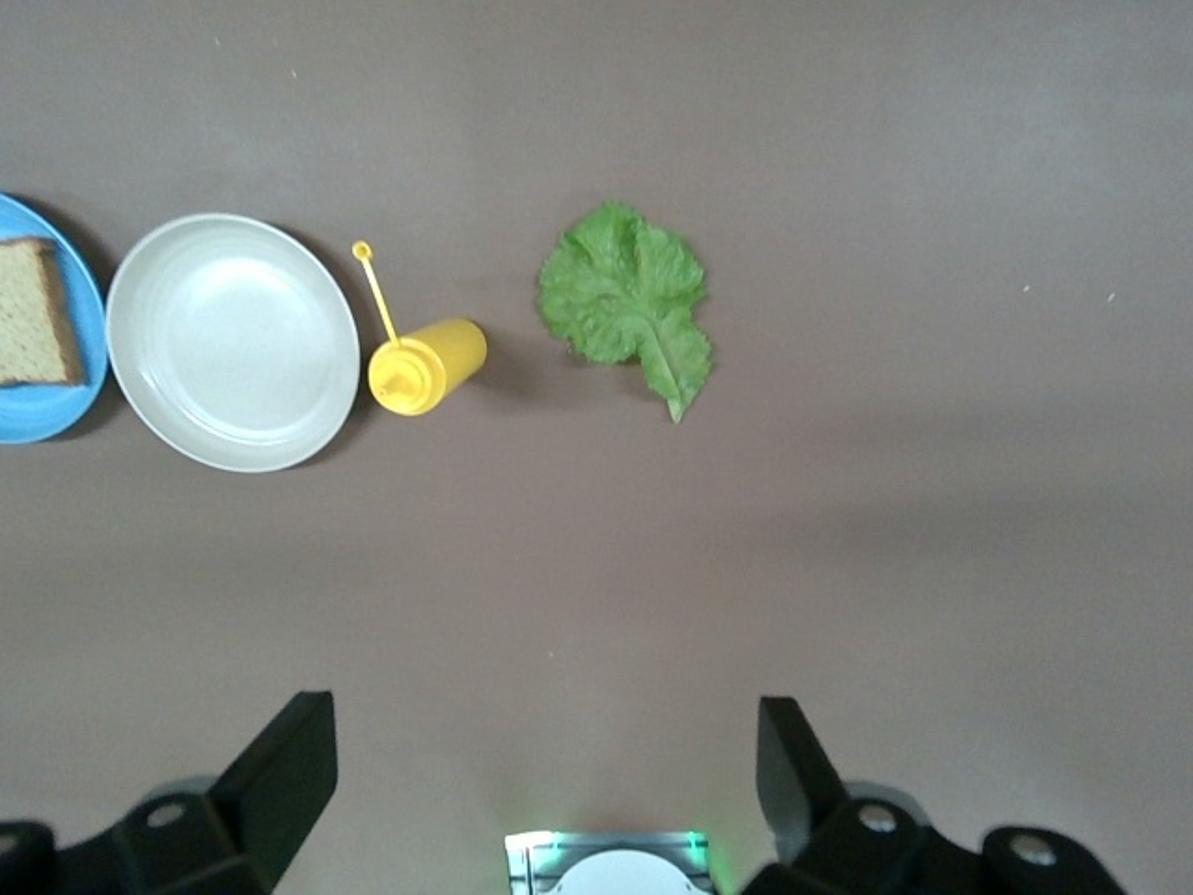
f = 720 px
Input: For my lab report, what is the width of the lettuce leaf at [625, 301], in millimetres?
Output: 144 mm, roughly.
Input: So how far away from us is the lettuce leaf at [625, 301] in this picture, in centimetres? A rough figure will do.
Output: Depth: 54 cm.
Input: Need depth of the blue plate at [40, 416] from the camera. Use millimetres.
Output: Close to 580 mm.
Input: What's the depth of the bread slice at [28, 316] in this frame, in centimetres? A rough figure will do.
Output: The depth is 56 cm.
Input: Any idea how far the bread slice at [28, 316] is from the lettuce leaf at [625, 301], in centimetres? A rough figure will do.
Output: 46 cm
